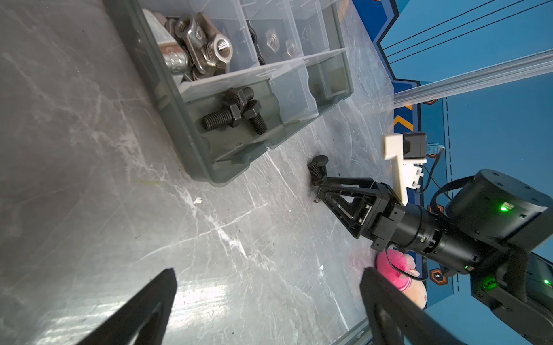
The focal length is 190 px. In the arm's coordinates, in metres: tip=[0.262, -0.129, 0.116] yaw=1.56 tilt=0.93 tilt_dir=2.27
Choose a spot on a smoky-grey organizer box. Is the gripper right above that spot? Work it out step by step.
Smoky-grey organizer box: pixel (298, 85)
Spot straight below the gripper: (180, 240)
Offset right in the image ≈ 0.110 m
Offset up in the image ≈ 0.153 m
Image right, in the arm's axes = (cos(yaw), sin(yaw)) = (cos(1.56), sin(1.56)) = (0.011, 1.000)
Image up, in the arm's axes = (-sin(yaw), cos(yaw)) = (-1.000, 0.011)
Move = offset right × image right + offset up × image up = 0.110 × (0.011, 1.000) + 0.153 × (-1.000, 0.011) = (-0.152, 0.112) m
New position = tip + move = (0.262, -0.129) + (-0.152, 0.112) = (0.110, -0.017) m
Length of the move = √((-0.152)² + 0.112²) = 0.189 m
Lined up (within 0.02 m)? 0.189 ≥ 0.02, so no
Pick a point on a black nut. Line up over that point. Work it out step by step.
Black nut: pixel (252, 110)
Spot straight below the gripper: (180, 240)
Offset right in the image ≈ 0.059 m
Offset up in the image ≈ 0.117 m
Image right, in the arm's axes = (cos(yaw), sin(yaw)) = (cos(1.56), sin(1.56)) = (0.011, 1.000)
Image up, in the arm's axes = (-sin(yaw), cos(yaw)) = (-1.000, 0.011)
Move = offset right × image right + offset up × image up = 0.059 × (0.011, 1.000) + 0.117 × (-1.000, 0.011) = (-0.116, 0.060) m
New position = tip + move = (0.262, -0.129) + (-0.116, 0.060) = (0.146, -0.069) m
Length of the move = √((-0.116)² + 0.060²) = 0.131 m
Already lined up (within 0.02 m)? 0.131 ≥ 0.02, so no
